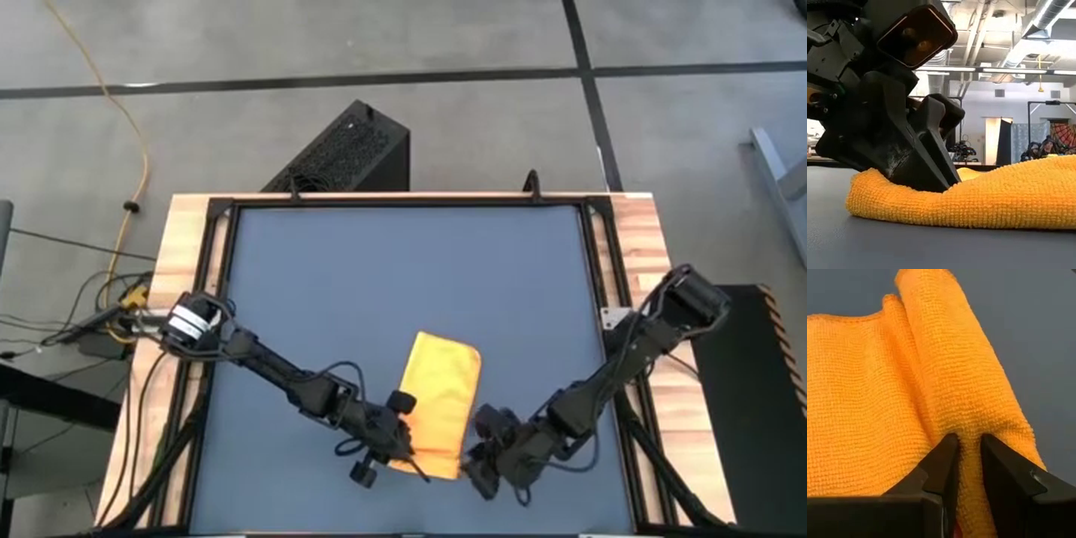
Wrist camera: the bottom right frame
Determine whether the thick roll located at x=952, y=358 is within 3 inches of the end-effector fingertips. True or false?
true

